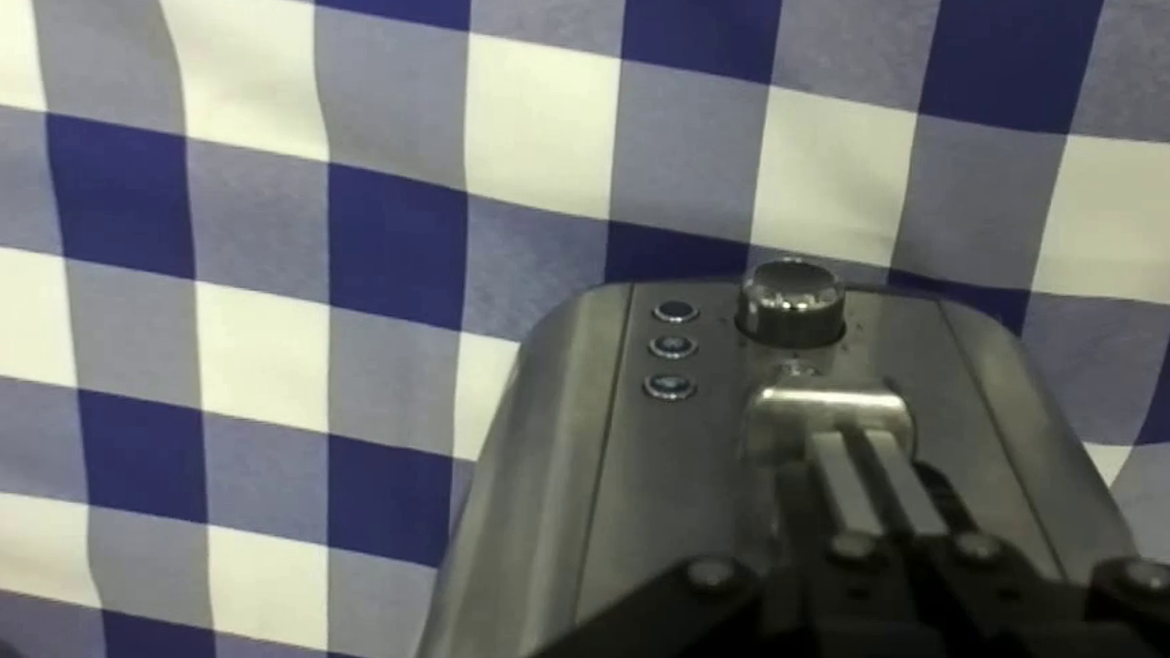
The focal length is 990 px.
From this vantage point, how far off is the round knob? [cm] Digits only.
21.6
Tell me the width of the round knob in the real world. [cm] Digits only.
2.3
